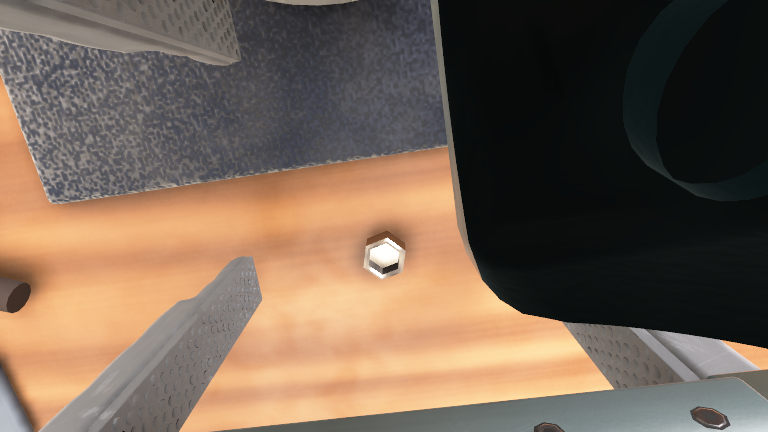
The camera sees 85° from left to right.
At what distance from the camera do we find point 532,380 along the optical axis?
0.835ft

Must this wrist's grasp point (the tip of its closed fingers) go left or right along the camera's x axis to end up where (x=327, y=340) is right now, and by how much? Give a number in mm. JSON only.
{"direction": "left", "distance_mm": 35}

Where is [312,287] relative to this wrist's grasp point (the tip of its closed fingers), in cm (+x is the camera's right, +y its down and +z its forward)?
(-4.2, 1.8, 3.2)

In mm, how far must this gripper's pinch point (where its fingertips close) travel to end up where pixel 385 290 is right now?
38

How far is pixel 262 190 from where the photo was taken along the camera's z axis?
0.224m

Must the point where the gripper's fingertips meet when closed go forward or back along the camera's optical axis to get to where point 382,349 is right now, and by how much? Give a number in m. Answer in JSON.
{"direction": "forward", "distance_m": 0.043}

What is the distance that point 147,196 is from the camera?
22.6 centimetres

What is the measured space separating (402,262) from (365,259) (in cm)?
1.9

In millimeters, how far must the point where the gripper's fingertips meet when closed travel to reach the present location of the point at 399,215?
31

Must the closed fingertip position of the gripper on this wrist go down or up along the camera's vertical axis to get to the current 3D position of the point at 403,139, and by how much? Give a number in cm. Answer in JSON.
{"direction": "up", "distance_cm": 6.0}

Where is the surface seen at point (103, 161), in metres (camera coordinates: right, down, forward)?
(-0.141, -0.027, 0.213)

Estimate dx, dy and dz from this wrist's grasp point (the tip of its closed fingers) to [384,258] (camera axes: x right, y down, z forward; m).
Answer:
(-0.001, 0.001, 0.024)

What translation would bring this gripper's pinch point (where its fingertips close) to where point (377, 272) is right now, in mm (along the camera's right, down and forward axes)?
(-5, 7, 16)

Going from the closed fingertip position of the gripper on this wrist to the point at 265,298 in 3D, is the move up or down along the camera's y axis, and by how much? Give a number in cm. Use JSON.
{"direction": "down", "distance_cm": 2.5}

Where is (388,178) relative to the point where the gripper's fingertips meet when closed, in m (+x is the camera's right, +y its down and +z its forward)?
(0.001, -0.042, 0.014)

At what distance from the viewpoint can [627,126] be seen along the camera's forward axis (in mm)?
24

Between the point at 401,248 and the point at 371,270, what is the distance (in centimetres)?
2.0

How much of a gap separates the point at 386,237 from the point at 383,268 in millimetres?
22

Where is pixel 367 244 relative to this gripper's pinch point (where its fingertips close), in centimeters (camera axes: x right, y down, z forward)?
(-1.0, -0.8, 1.4)

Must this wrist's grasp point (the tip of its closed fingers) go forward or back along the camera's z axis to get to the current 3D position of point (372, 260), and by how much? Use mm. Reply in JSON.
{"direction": "forward", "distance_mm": 24}
